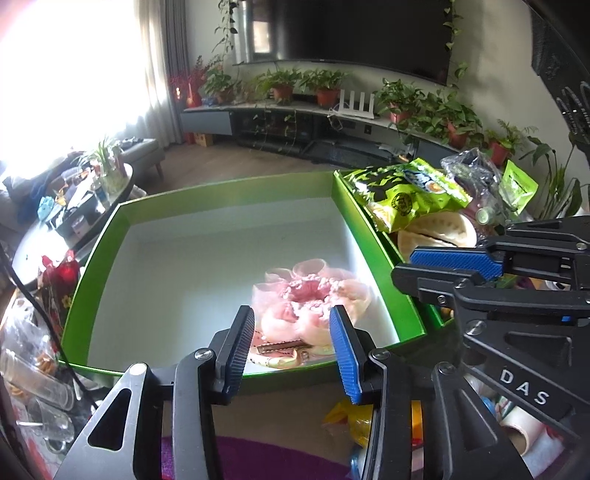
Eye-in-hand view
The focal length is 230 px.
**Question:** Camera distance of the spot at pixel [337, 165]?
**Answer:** 1367 millimeters

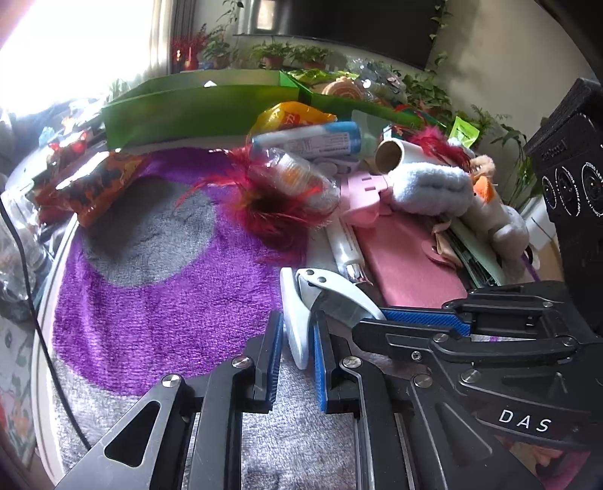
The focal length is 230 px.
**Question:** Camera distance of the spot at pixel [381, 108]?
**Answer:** 276 millimeters

